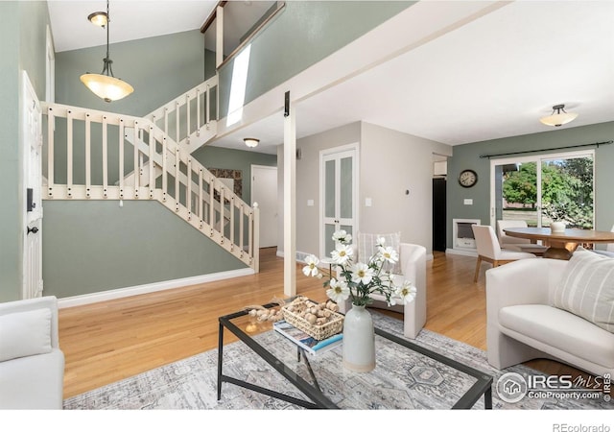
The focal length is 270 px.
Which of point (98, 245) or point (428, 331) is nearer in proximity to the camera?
point (428, 331)

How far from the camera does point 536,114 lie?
13.3 ft

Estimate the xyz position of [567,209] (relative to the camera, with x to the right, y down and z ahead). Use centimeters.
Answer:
(465, -11, 490)

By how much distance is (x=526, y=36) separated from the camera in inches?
87.2

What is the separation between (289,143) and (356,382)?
98.8 inches

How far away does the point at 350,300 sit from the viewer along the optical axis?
128 centimetres

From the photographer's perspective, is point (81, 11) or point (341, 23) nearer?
point (341, 23)

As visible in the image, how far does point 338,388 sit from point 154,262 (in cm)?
300

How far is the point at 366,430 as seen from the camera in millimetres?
1004

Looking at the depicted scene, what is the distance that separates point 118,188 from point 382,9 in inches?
135

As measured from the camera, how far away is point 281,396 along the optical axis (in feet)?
4.42

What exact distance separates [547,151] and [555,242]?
2513mm

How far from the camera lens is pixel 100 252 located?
3301 millimetres

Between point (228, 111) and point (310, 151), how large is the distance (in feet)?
5.14

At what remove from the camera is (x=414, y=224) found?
17.1 ft

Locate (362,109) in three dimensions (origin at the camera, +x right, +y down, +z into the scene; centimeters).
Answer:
(76, -146, 378)

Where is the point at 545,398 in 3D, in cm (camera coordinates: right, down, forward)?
(136, 104, 157)

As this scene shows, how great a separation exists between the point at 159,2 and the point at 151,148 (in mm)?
2503

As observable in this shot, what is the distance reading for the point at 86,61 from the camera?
4750 millimetres

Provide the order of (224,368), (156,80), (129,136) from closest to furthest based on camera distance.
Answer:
(224,368)
(129,136)
(156,80)

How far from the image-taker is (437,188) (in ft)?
22.3

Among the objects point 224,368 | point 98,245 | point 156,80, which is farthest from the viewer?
point 156,80

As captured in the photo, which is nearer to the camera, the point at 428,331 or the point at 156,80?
the point at 428,331
